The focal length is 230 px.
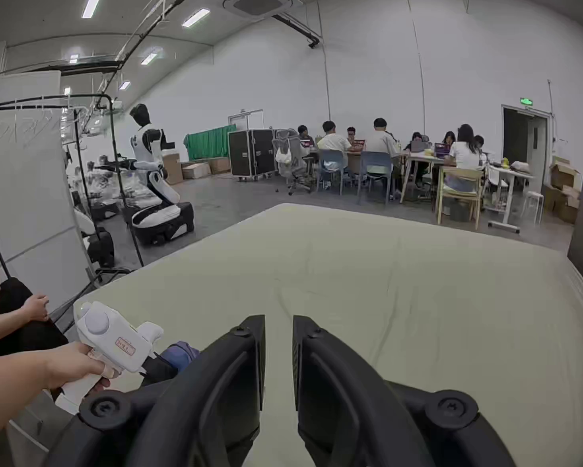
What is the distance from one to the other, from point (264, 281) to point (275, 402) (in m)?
0.434

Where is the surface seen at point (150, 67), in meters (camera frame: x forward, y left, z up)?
(6.353, 5.697, 6.760)

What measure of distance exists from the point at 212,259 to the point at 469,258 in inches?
43.71

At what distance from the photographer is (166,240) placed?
222.7 centimetres

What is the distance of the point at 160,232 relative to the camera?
2.126 metres

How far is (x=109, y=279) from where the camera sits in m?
1.522

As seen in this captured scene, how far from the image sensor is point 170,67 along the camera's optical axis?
6894 millimetres

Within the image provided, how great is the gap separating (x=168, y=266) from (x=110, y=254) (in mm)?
1515

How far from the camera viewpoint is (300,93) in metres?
5.831

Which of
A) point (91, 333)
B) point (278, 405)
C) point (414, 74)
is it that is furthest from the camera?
point (414, 74)

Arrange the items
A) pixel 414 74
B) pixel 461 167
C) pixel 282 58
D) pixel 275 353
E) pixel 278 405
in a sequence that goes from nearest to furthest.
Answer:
pixel 278 405 < pixel 275 353 < pixel 461 167 < pixel 414 74 < pixel 282 58

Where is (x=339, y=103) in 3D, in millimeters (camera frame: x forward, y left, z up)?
(5376, -1325, 3482)

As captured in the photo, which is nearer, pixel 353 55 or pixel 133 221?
pixel 133 221

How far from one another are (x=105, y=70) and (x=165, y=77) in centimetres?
503.7

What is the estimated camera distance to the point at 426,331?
0.494 m

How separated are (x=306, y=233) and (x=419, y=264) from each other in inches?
21.71

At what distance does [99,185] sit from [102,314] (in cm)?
447.4

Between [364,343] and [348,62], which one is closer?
[364,343]

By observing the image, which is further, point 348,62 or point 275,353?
point 348,62

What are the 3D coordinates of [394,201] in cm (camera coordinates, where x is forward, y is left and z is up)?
(341.3, -166.8, 50.8)

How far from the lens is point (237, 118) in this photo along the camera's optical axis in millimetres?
7365

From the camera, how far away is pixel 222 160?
7382 millimetres

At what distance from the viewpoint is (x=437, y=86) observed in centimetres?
388.1
